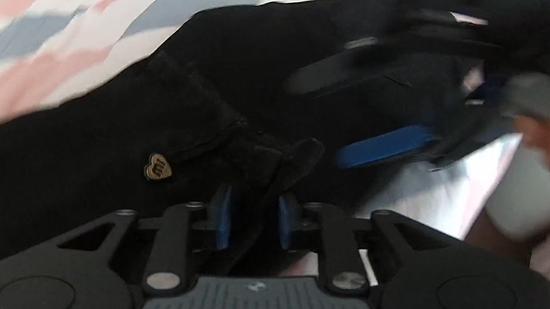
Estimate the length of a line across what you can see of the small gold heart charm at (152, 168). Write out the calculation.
Actual span ~ 1.6 cm
Edge pixels: (143, 171), (169, 163)
Span in the image = sqrt((169 - 143)**2 + (171 - 163)**2) = 27 px
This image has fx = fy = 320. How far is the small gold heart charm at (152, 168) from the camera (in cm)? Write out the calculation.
Depth = focal length * actual span / span in the image = 320 * 1.6 / 27 = 19.0 cm
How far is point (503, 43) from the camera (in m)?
0.094
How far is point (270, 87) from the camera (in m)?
0.241
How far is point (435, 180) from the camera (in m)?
0.209
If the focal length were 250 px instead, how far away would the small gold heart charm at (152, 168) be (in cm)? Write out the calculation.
Depth = focal length * actual span / span in the image = 250 * 1.6 / 27 = 14.8 cm
